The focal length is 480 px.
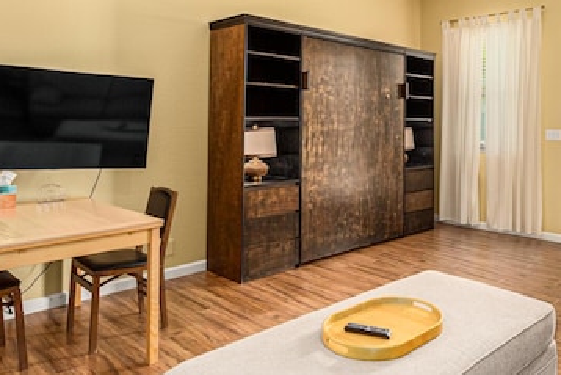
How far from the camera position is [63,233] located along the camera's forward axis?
2.36 m

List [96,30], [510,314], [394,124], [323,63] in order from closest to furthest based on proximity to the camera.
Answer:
[510,314], [96,30], [323,63], [394,124]

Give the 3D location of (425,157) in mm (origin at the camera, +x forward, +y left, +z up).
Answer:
(5535, -1749, 361)

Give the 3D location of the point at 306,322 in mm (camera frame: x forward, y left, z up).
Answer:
(1866, -108, -501)

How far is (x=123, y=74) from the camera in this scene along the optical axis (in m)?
3.59

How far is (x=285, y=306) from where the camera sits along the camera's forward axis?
3.33 metres

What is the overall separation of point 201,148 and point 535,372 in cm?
292

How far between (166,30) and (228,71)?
1.84ft

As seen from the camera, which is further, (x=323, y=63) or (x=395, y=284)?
(x=323, y=63)

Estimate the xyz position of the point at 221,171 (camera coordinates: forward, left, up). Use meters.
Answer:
(3.91, 0.45, 0.14)

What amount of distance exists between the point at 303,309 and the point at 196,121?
175 centimetres

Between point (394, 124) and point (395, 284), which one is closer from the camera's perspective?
point (395, 284)

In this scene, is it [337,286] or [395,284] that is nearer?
[395,284]

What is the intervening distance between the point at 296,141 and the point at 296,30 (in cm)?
95

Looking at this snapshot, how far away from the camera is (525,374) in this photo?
71.9 inches

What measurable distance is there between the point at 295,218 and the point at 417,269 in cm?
113

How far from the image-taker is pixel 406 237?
5158 millimetres

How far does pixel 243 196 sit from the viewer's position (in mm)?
3735

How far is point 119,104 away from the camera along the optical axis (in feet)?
10.8

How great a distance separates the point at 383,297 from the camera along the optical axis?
2.02 meters

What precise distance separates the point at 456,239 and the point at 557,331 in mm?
2270

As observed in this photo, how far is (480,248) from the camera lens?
4641mm

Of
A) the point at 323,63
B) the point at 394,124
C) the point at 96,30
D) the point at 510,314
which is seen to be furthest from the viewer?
the point at 394,124
